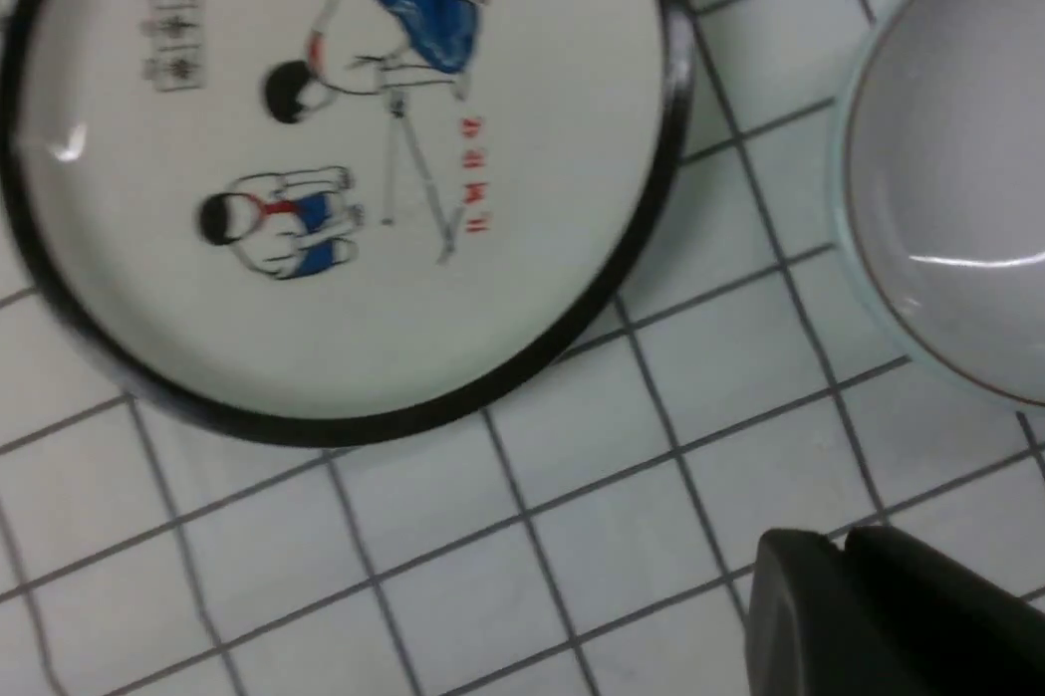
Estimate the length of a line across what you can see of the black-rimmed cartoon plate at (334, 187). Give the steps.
Physical size: about 17.3 cm
Opposite edges: (11, 223), (653, 223)
Size in the image = 653 - 11 = 642 px
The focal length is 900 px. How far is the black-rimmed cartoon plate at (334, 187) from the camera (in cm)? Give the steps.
Depth = focal length * physical size / size in the image = 900 * 17.3 / 642 = 24.3 cm
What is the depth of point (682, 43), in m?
0.243
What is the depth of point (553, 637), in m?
0.264
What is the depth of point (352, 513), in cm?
26.4
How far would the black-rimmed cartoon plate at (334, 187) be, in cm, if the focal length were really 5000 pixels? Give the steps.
Depth = focal length * physical size / size in the image = 5000 * 17.3 / 642 = 134.7 cm
